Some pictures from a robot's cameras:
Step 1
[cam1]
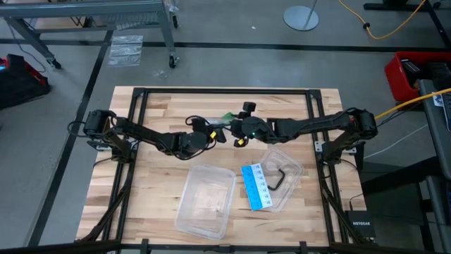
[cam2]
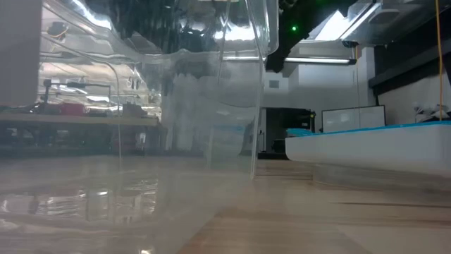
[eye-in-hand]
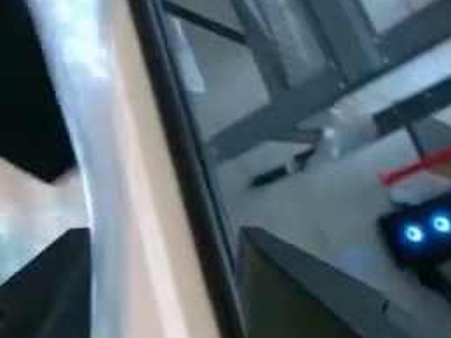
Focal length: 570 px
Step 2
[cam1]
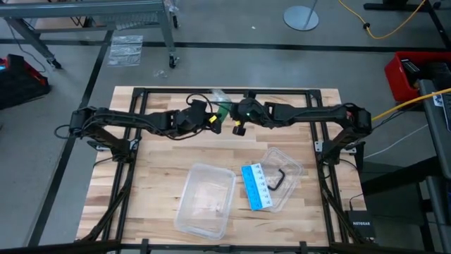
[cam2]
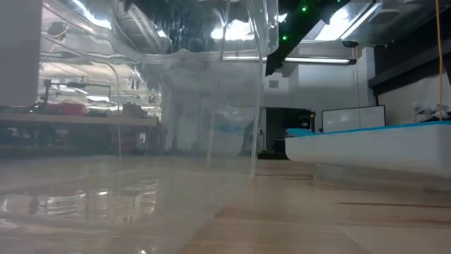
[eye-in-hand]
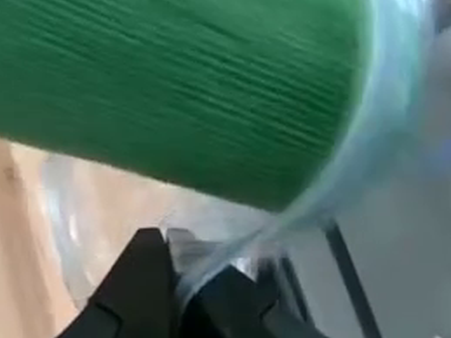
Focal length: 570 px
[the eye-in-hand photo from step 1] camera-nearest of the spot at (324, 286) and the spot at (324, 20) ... The spot at (324, 286)
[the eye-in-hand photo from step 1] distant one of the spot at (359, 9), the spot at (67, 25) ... The spot at (359, 9)
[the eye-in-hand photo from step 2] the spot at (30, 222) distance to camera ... 0.29 m
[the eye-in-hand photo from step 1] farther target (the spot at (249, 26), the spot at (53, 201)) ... The spot at (249, 26)
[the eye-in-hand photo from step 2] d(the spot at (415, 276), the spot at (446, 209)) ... 0.37 m
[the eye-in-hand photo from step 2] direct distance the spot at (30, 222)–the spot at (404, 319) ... 1.65 m
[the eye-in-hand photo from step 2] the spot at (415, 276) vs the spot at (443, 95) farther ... The spot at (443, 95)
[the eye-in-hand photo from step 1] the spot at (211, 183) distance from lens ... 0.46 m
